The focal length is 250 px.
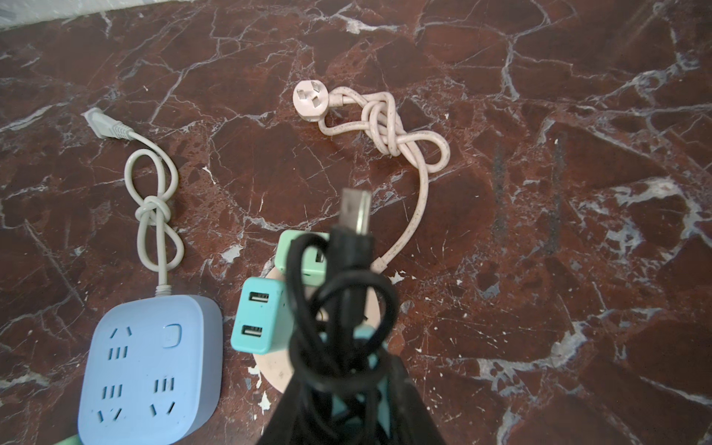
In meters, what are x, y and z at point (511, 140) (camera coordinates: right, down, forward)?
(0.161, -0.076, 0.243)

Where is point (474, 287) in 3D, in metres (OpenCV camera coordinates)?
(0.106, 0.049, 0.208)

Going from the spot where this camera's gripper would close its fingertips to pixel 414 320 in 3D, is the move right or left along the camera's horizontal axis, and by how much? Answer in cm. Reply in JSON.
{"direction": "right", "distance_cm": 5.7}

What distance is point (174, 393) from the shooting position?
0.182 meters

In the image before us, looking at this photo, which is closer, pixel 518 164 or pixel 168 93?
pixel 518 164

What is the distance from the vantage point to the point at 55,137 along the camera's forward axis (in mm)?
321

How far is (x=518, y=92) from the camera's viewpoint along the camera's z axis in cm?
25.9

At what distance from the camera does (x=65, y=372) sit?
0.750 feet

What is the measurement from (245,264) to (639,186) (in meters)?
0.356

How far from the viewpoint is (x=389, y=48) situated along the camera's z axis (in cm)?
29.7

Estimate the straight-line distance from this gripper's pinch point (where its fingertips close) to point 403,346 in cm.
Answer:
12.4

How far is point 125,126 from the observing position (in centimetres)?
29.4

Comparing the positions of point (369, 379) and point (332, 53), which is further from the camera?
point (332, 53)

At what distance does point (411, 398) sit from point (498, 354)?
0.544 feet

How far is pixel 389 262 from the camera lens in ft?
0.730

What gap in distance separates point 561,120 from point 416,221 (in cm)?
17.9

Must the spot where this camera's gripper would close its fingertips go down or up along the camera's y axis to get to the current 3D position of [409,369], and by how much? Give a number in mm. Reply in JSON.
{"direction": "down", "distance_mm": 56}

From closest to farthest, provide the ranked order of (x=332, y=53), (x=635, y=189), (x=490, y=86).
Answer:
(x=635, y=189) → (x=490, y=86) → (x=332, y=53)

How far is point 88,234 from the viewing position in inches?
10.63

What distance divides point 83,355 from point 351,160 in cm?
30.5

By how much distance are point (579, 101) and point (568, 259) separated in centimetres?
15.4

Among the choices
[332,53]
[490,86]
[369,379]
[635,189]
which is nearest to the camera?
[369,379]

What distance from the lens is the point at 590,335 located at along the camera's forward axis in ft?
0.619

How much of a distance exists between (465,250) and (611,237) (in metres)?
0.117

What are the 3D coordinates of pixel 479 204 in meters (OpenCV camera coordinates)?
(0.121, -0.017, 0.228)

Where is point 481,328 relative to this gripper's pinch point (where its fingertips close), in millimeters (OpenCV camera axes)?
(108, 27, 104)

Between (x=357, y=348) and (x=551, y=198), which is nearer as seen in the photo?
(x=357, y=348)
